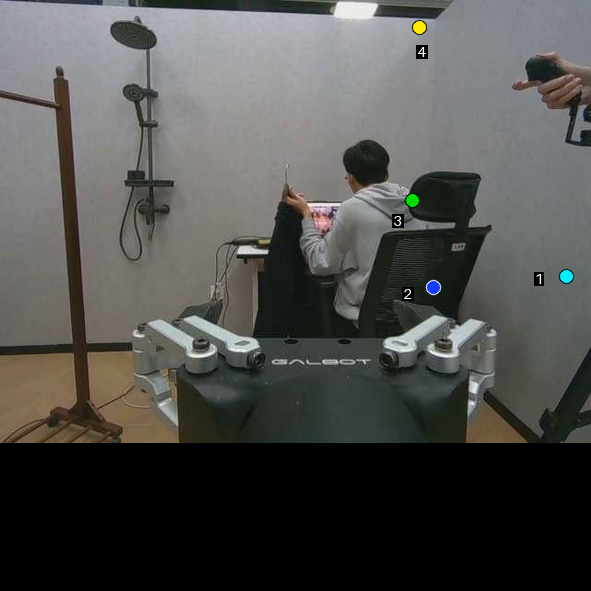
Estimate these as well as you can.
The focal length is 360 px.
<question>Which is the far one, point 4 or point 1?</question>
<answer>Point 4</answer>
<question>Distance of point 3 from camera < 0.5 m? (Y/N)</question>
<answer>N</answer>
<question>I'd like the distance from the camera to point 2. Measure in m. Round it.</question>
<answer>1.3 m</answer>
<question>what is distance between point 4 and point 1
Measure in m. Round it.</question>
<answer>1.8 m</answer>
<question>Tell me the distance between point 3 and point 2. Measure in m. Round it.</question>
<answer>0.4 m</answer>
